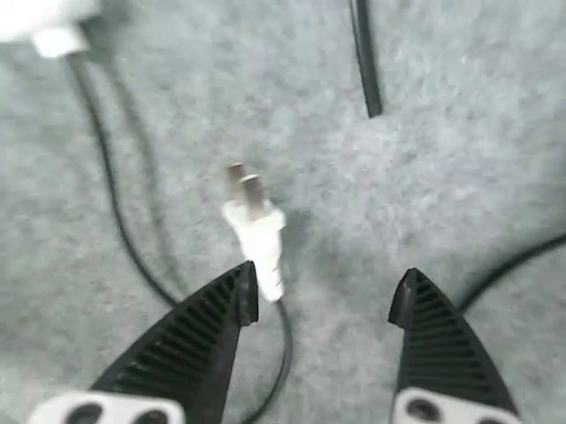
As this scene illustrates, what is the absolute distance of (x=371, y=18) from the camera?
0.365 feet

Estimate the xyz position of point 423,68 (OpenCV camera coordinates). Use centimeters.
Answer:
(3.8, -4.2, 11.6)

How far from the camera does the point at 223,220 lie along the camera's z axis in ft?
0.488

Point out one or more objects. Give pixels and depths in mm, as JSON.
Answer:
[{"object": "slim white two-prong plug", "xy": [255, 225], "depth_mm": 124}]

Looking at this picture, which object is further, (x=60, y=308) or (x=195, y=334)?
(x=60, y=308)

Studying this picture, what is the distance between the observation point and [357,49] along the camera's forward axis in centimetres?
11.4

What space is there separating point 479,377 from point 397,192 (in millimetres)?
67

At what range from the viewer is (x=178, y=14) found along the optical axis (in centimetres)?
11.6

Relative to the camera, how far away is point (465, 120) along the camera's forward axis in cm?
12.3

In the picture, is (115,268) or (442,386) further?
(115,268)

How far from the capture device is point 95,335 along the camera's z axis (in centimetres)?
18.6

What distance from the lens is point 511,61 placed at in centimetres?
11.3

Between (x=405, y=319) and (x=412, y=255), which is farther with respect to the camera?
(x=412, y=255)

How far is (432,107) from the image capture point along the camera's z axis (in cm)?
12.2

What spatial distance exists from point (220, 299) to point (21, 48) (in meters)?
0.102

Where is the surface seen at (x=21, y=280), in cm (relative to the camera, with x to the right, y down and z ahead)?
(-11.7, 3.0, 17.3)

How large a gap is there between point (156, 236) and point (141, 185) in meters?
0.022

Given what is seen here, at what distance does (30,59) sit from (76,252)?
7.5 cm
